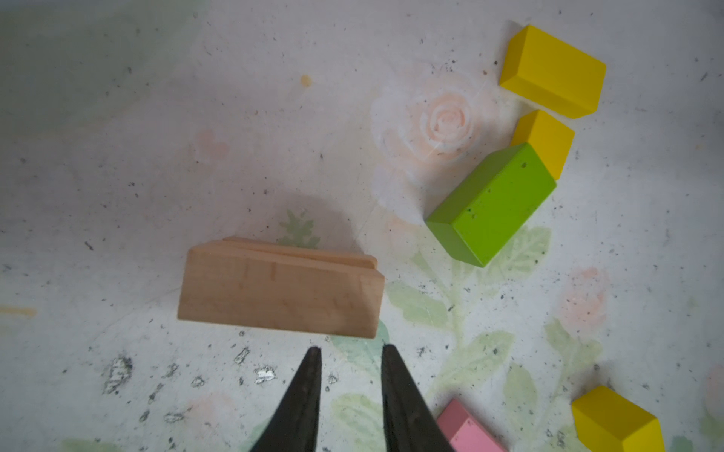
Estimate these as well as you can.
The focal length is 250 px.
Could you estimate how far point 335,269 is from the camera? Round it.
0.10 m.
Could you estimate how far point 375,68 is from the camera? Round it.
0.15 m.
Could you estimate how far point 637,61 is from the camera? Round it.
0.18 m.
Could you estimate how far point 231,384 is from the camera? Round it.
0.14 m.
